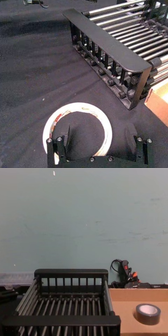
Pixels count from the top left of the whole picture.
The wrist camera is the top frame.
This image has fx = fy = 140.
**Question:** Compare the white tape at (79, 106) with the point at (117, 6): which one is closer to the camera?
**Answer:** Closer: the white tape at (79, 106)

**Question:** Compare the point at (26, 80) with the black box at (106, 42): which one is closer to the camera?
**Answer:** Closer: the black box at (106, 42)

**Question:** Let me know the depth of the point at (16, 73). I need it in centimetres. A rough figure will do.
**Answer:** Roughly 30 centimetres from the viewpoint.

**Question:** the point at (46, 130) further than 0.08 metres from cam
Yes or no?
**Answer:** Yes

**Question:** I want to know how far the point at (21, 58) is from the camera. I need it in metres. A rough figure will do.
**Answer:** Somewhere near 0.33 metres.

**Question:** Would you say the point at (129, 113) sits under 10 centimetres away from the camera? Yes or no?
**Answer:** No

